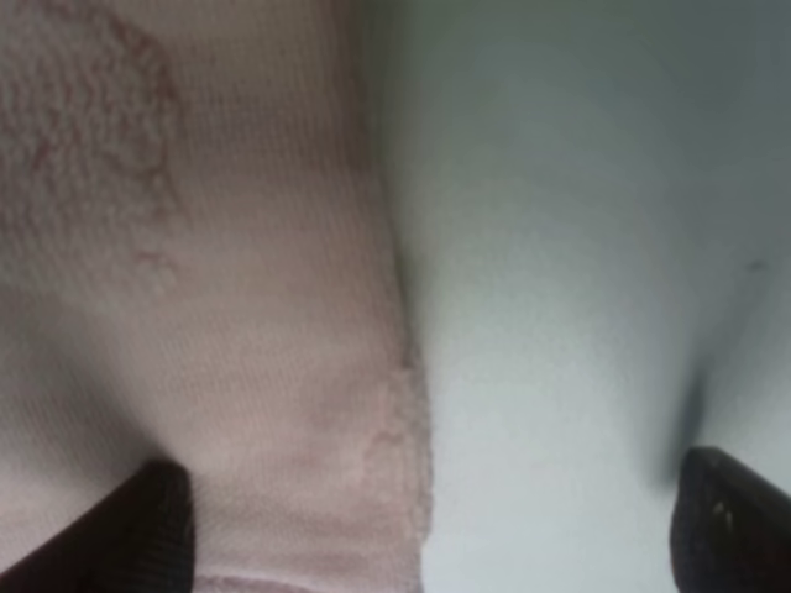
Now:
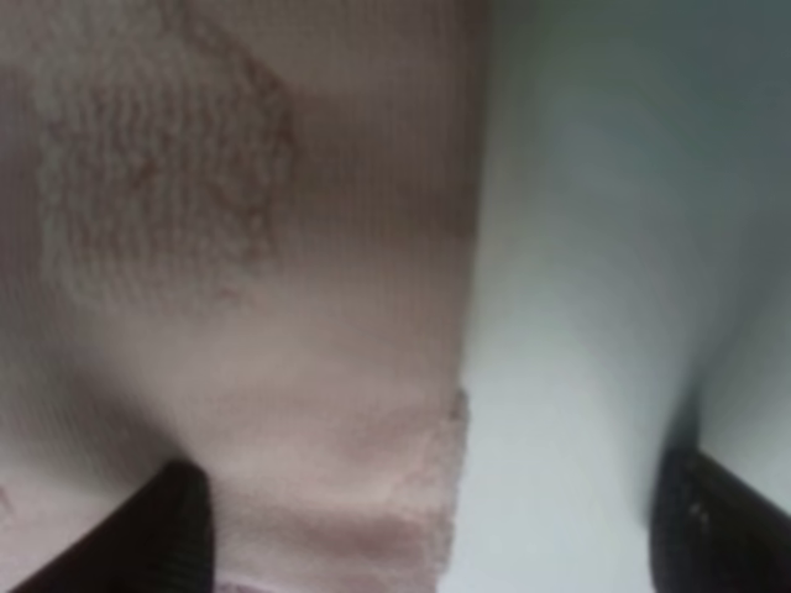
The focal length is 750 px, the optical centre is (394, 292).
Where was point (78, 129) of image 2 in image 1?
out of view
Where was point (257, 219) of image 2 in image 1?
[153, 182]
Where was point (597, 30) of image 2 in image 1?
out of view
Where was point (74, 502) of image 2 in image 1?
out of view
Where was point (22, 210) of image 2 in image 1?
out of view
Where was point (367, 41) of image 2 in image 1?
out of view
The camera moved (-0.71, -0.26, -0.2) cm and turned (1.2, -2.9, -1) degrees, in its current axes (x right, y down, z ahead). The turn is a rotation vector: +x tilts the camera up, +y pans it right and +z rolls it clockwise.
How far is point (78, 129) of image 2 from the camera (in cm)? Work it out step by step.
In image 1: out of view, so can't triangulate
Depth: about 9.3 cm
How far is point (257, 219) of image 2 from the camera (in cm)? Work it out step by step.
In image 1: (153, 182)
Lens distortion: small
Corrected for the turn = (153, 182) rotated by (-1.2, 2.9, 1) degrees = (197, 196)
Parallax in x = 197 - 257 = -60 px
Pixels from centre = 197 - 394 = -197 px
Depth = (focal length * move right - pixels from centre * move ahead) / parallax = (750 * (-0.71) - (-197) * (-0.2)) / (-60) = (-532.5 - 39.4) / (-60) = -571.9 / (-60) = 9.5 cm
